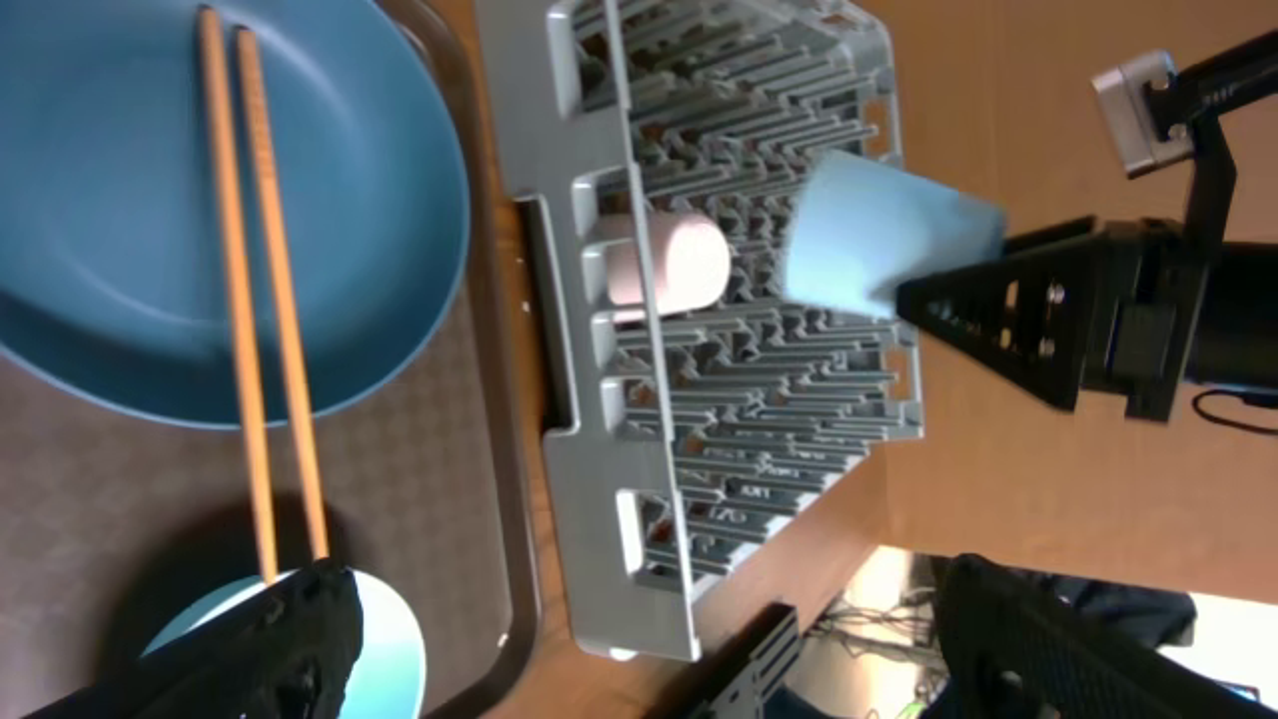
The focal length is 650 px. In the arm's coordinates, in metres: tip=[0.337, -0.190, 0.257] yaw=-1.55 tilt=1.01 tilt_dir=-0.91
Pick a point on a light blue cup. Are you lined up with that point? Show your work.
Light blue cup: at (889, 228)
Spot straight below the gripper: (118, 468)
Gap right in the picture ≈ 0.208 m
Gap up in the picture ≈ 0.107 m
Picture right, in the arm's axes = (cos(yaw), sin(yaw)) = (cos(-1.55), sin(-1.55)) = (0.021, -1.000)
Picture up, in the arm's axes = (-sin(yaw), cos(yaw)) = (1.000, 0.021)
Move = gap right * picture right + gap up * picture up = 0.208 * (0.021, -1.000) + 0.107 * (1.000, 0.021) = (0.111, -0.206) m
New position = tip + move = (0.337, -0.190) + (0.111, -0.206) = (0.448, -0.396) m
Length of the move = sqrt(0.111^2 + (-0.206)^2) = 0.234 m
Lined up (within 0.02 m)? 0.234 >= 0.02, so no
